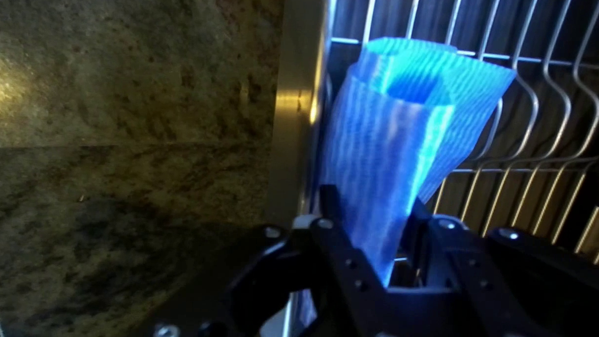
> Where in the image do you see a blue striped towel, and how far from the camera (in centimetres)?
column 374, row 146, 13.7cm
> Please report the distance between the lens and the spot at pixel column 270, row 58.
Approximately 26.8cm
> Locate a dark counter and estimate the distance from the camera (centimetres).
column 128, row 117, 25.6cm
